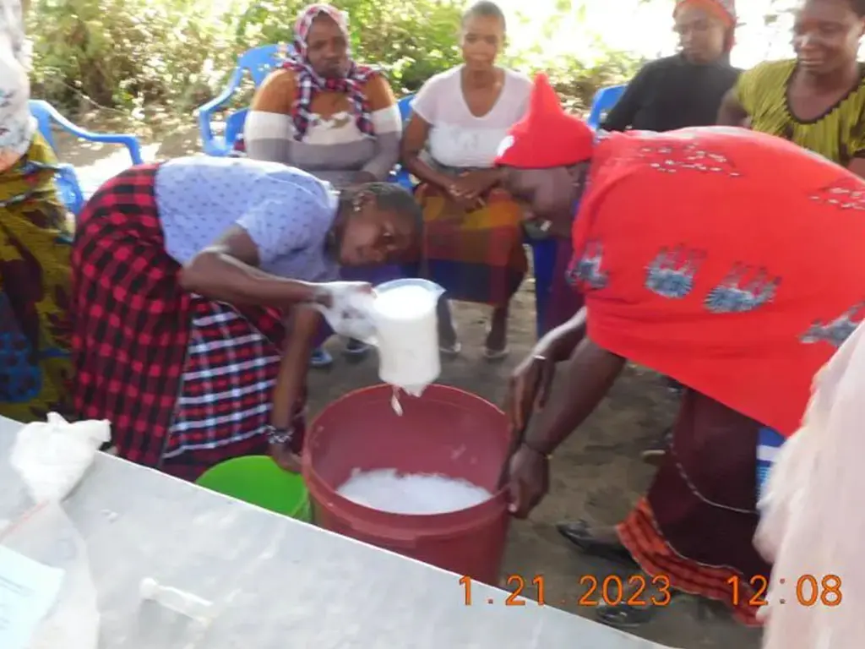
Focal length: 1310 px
How wide must the gripper open to fit around the red plastic bucket located at (413, 449)? [metres] A rough figure will do. -> 0.3 m
Planning a pinch grasp: is the white plastic pitcher located at (406, 333) narrower than the 0.072 m finger gap? -> No
Longest visible extent of the white plastic pitcher located at (406, 333)? [metres] A rough figure will do. -> 0.2 m
Quick one: the red plastic bucket located at (413, 449) or the white plastic bag on table located at (57, 455), which is farther out from the camera? -> The red plastic bucket
Work out how far the white plastic pitcher located at (406, 333) is from the camera's viewpoint. [metres] A rough figure will do. -> 2.2 m
